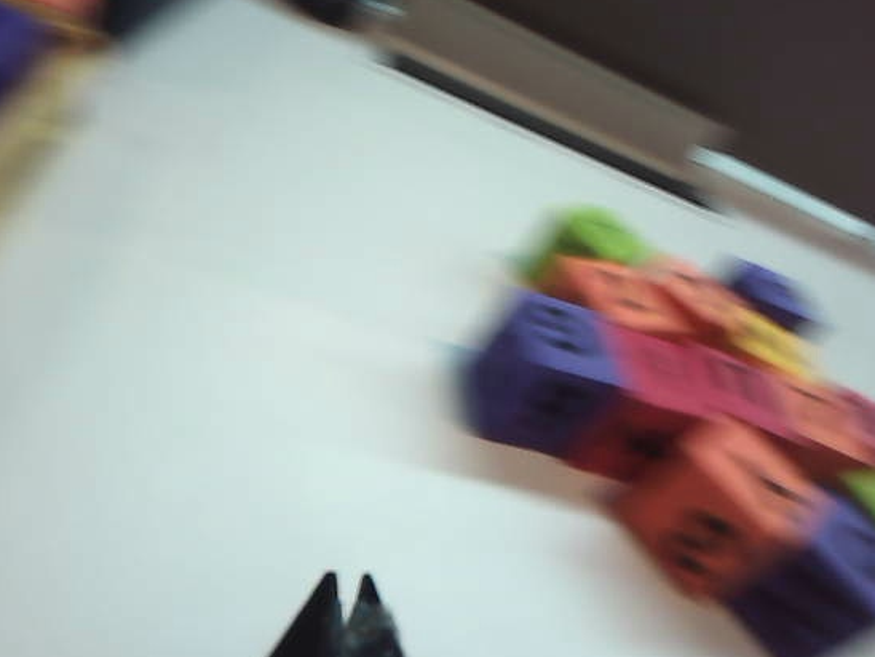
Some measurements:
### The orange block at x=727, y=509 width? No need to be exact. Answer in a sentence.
The physical width of the orange block at x=727, y=509 comes out to 0.07 meters.

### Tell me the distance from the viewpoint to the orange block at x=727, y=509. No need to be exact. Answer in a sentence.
By my estimate, the orange block at x=727, y=509 is 0.29 meters from the camera.

